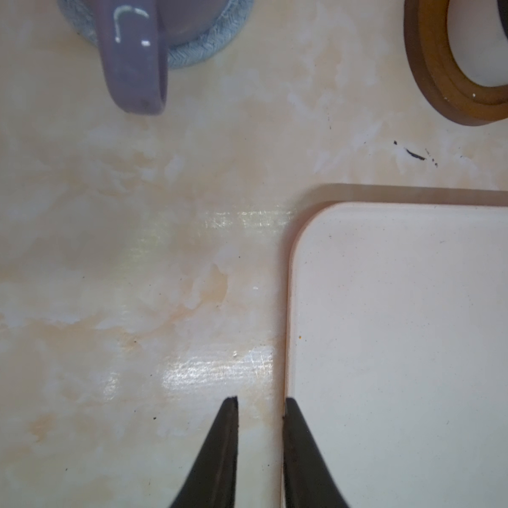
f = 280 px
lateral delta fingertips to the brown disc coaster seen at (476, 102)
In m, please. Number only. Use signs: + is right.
0.138
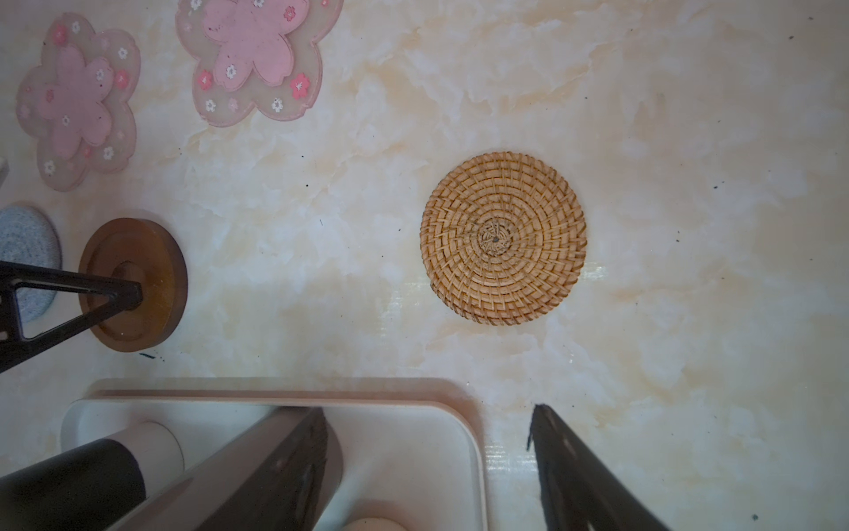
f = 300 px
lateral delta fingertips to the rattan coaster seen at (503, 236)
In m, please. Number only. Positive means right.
0.053
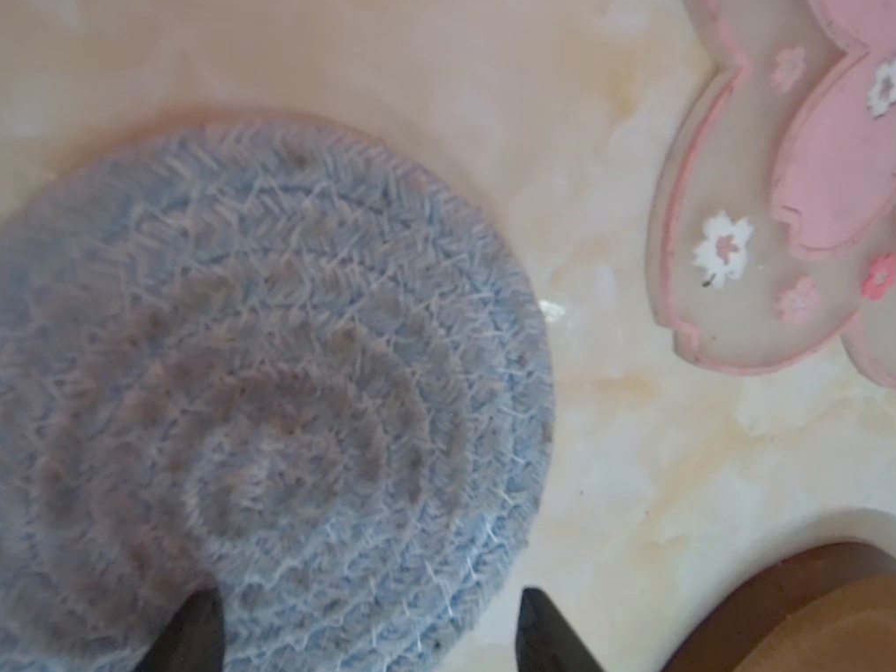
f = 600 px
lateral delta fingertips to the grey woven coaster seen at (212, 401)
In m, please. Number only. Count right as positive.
-0.022
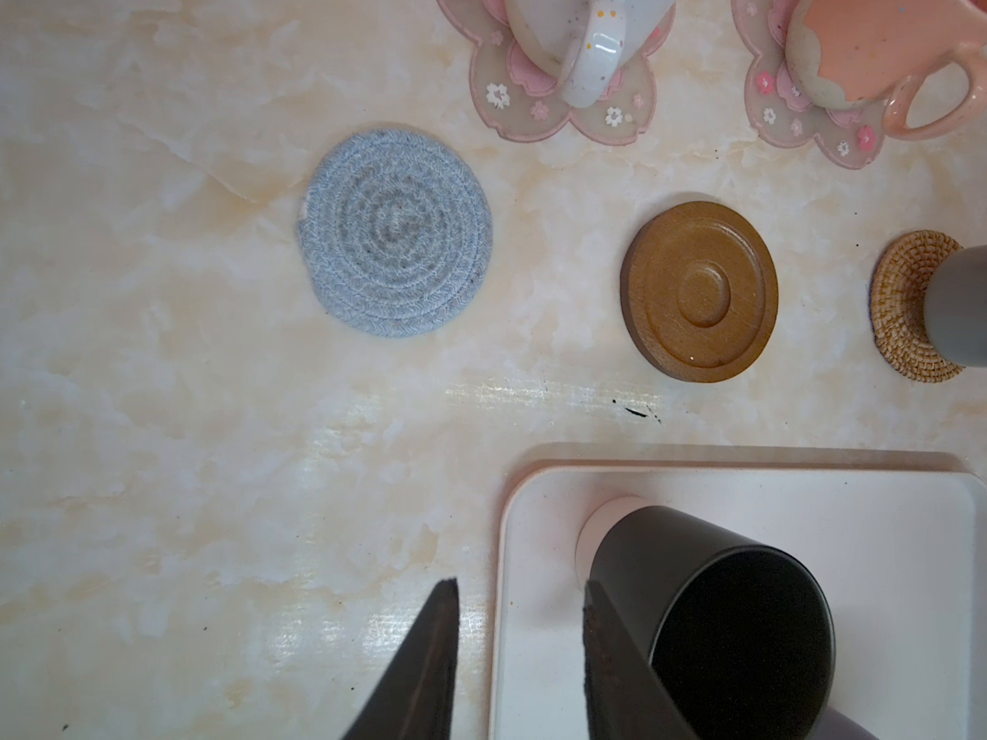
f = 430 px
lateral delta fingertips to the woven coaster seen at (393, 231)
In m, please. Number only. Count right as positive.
-0.067
